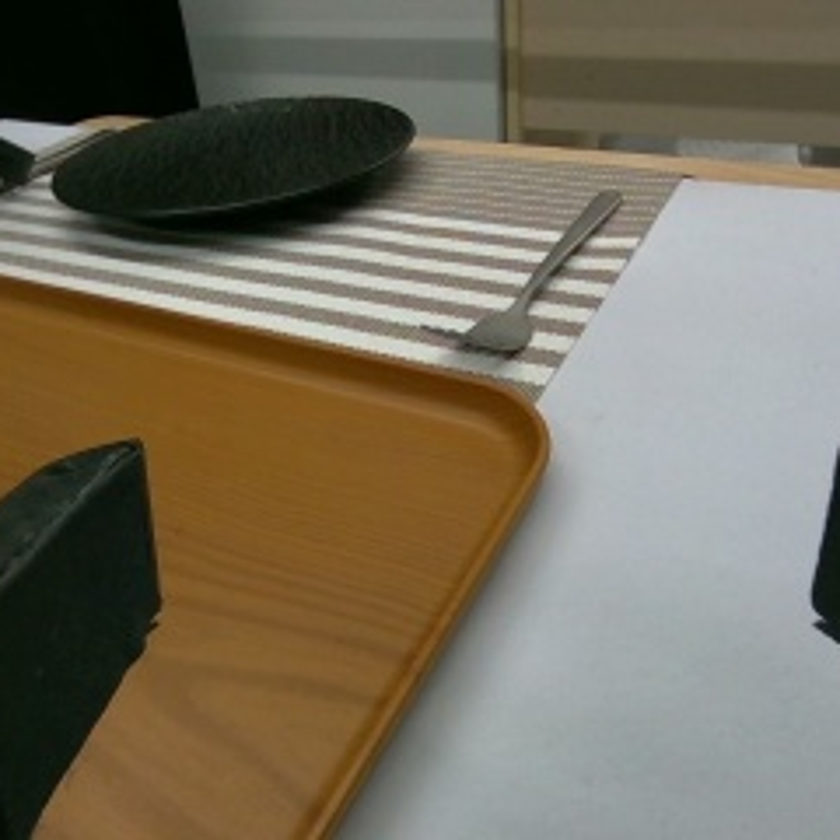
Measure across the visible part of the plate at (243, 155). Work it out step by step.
Real size ≈ 20.6 cm
Opposite edges: (53, 188), (416, 128)
Size in pixels = √((416 − 53)² + (188 − 128)²) = 368 px
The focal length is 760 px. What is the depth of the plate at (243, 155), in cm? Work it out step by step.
Depth = focal length × real size ÷ size in pixels = 760 × 20.6 ÷ 368 = 42.5 cm
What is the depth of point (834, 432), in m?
0.227
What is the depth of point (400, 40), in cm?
147.3
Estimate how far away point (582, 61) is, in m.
1.378
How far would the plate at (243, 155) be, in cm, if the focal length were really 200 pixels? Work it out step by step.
Depth = focal length × real size ÷ size in pixels = 200 × 20.6 ÷ 368 = 11.2 cm
